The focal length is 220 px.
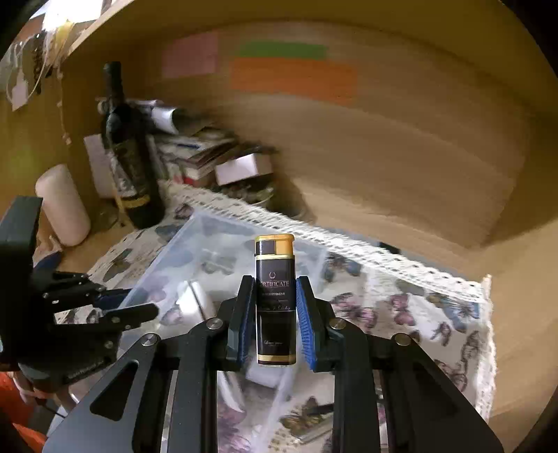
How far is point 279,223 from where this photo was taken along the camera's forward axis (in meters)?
0.314

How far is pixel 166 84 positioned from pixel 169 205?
0.875 ft

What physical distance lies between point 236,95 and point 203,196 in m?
0.183

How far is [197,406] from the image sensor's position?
0.039 metres

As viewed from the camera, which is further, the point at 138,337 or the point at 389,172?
the point at 389,172

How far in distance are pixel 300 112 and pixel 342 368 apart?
0.329 metres

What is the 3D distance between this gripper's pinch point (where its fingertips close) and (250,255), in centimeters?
17.2

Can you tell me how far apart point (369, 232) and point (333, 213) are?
0.075 meters

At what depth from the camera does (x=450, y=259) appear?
30.9cm

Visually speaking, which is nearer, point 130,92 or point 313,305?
point 313,305

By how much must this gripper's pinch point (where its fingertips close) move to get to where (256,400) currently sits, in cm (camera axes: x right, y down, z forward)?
(-1.8, 12.8, 3.3)

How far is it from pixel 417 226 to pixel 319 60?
0.311 meters

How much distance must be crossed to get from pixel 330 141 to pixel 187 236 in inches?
9.70

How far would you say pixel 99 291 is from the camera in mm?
142

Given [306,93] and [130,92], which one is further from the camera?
[130,92]

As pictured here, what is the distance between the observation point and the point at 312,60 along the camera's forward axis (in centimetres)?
23.3

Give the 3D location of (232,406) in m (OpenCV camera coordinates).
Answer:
(-0.036, 0.153, 0.140)

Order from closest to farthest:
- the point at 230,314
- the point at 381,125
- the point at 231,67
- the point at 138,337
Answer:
the point at 230,314
the point at 138,337
the point at 381,125
the point at 231,67

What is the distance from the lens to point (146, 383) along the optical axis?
0.142 ft

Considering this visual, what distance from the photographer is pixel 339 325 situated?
0.075 m

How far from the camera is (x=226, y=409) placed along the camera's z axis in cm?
15.0

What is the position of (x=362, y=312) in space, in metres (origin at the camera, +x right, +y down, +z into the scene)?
(0.112, 0.102, 0.242)

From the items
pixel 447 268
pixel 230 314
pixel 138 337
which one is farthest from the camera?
pixel 447 268

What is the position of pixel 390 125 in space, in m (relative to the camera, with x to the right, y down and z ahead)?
(0.167, -0.151, 0.249)

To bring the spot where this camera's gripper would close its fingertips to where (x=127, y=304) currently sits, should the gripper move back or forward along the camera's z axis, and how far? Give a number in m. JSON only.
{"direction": "forward", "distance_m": 0.025}

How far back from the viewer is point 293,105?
29.1 centimetres

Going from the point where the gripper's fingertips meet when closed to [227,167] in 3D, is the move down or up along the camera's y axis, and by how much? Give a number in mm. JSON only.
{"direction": "up", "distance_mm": 136}
